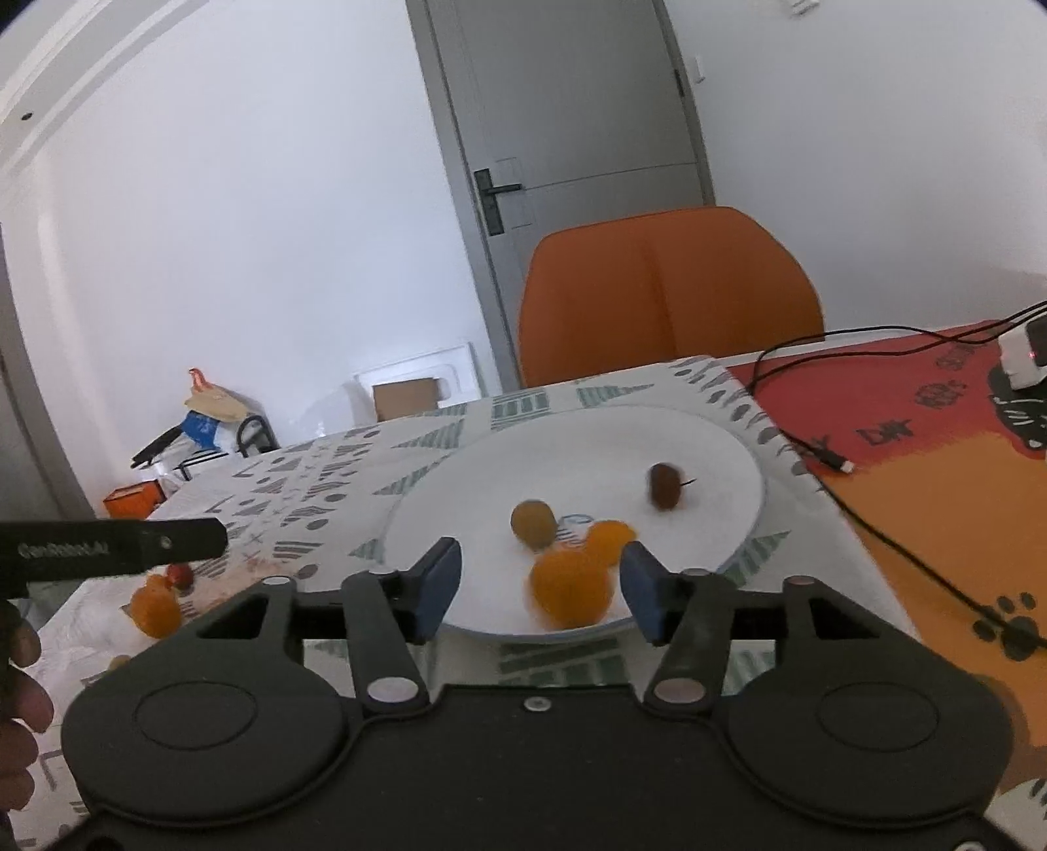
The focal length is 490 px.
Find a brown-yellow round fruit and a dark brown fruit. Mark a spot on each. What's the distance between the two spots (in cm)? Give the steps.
Brown-yellow round fruit: pixel (534, 522), depth ≈ 26.8 cm
Dark brown fruit: pixel (665, 485), depth ≈ 26.3 cm
Difference across the image ≈ 7.5 cm
Depth difference = 26.8 - 26.3 = 0.5 cm
Total distance = √(difference across the image² + depth difference²) = √(7.5² + 0.5²) = 7.5 cm
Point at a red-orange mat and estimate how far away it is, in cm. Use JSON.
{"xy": [917, 419], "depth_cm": 30.0}
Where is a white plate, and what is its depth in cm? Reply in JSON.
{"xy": [655, 433], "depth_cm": 31.2}
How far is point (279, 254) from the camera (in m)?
1.571
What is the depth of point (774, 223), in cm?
115.1
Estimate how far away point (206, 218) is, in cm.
149.2
